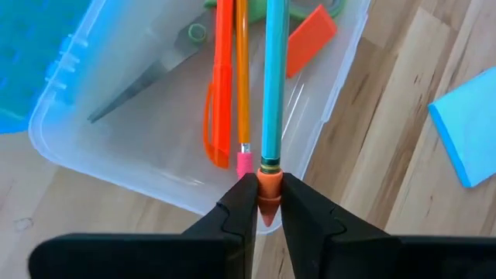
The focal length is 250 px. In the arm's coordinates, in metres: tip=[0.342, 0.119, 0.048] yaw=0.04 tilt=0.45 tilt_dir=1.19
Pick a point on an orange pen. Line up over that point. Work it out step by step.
Orange pen: at (219, 92)
Spot straight below the gripper: (247, 175)
Offset right in the image ~ -0.020 m
Offset up in the image ~ 0.051 m
Image right, in the arm's axes = (cos(yaw), sin(yaw)) = (cos(0.04), sin(0.04)) = (0.999, 0.040)
Image up, in the arm's axes = (-sin(yaw), cos(yaw)) = (-0.040, 0.999)
Move = offset right * image right + offset up * image up = -0.020 * (0.999, 0.040) + 0.051 * (-0.040, 0.999) = (-0.022, 0.050) m
Target = tip + move = (0.342, 0.119) + (-0.022, 0.050) = (0.320, 0.169) m
Distance to move = sqrt((-0.022)**2 + 0.050**2) = 0.055 m
Already lined up (within 0.02 m)? 0.055 >= 0.02, so no
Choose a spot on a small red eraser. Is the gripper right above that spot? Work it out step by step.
Small red eraser: at (315, 31)
Spot straight below the gripper: (247, 175)
Offset right in the image ~ 0.043 m
Offset up in the image ~ 0.095 m
Image right, in the arm's axes = (cos(yaw), sin(yaw)) = (cos(0.04), sin(0.04)) = (0.999, 0.040)
Image up, in the arm's axes = (-sin(yaw), cos(yaw)) = (-0.040, 0.999)
Move = offset right * image right + offset up * image up = 0.043 * (0.999, 0.040) + 0.095 * (-0.040, 0.999) = (0.039, 0.097) m
Target = tip + move = (0.342, 0.119) + (0.039, 0.097) = (0.381, 0.216) m
Distance to move = sqrt(0.039**2 + 0.097**2) = 0.105 m
Lined up (within 0.02 m)? 0.105 >= 0.02, so no
